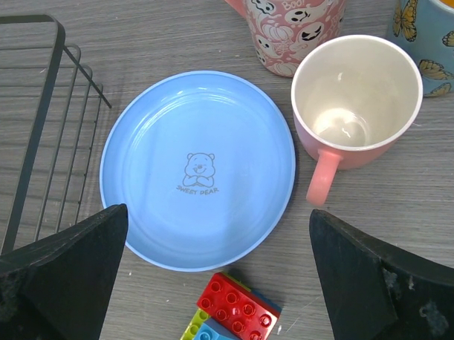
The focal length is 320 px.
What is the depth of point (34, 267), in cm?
7.8
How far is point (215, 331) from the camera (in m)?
0.246
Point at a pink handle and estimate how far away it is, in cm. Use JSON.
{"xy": [328, 161], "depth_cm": 21.7}
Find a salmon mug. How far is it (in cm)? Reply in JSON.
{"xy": [357, 79], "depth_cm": 25.8}
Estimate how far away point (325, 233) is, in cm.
12.8
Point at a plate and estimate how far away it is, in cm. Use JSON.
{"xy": [198, 162], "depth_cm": 33.6}
